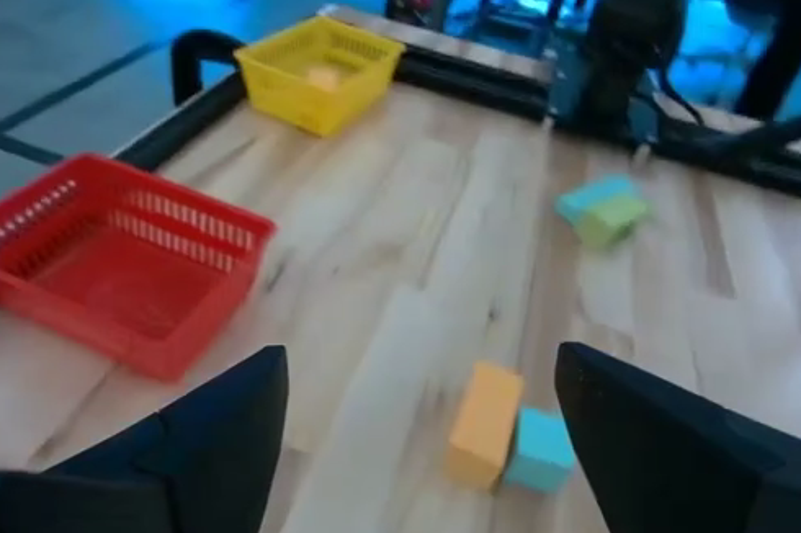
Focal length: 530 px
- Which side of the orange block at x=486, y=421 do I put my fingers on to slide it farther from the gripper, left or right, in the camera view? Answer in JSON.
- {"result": "left"}
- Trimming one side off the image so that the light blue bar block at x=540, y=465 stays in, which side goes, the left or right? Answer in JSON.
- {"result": "left"}
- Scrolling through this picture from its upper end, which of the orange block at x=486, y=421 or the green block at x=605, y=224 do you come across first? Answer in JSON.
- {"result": "the green block"}
